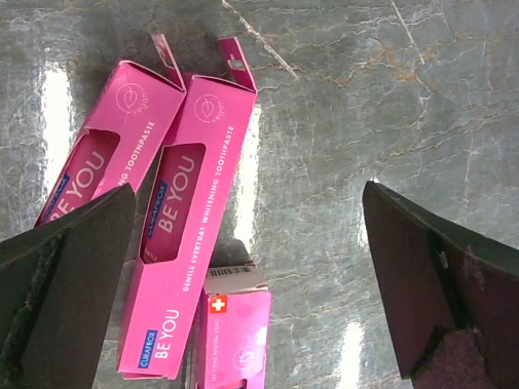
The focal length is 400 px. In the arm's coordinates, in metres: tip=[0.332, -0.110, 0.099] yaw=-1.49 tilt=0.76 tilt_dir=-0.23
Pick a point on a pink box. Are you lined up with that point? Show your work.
Pink box: pixel (204, 140)
Where the gripper would land, going straight down: (220, 166)
Error right in the picture: about -0.007 m
Error up in the picture: about 0.014 m
Picture right, in the arm's axes = (cos(yaw), sin(yaw)) = (cos(-1.49), sin(-1.49)) = (0.081, -0.997)
Picture up, in the arm's axes = (-sin(yaw), cos(yaw)) = (0.997, 0.081)
Move = error right * picture right + error up * picture up = -0.007 * (0.081, -0.997) + 0.014 * (0.997, 0.081) = (0.013, 0.008) m
Target = tip + move = (0.332, -0.110) + (0.013, 0.008) = (0.345, -0.102) m
Distance to move = sqrt(0.013^2 + 0.008^2) = 0.015 m
Lined up (within 0.02 m)? 0.015 < 0.02, so yes
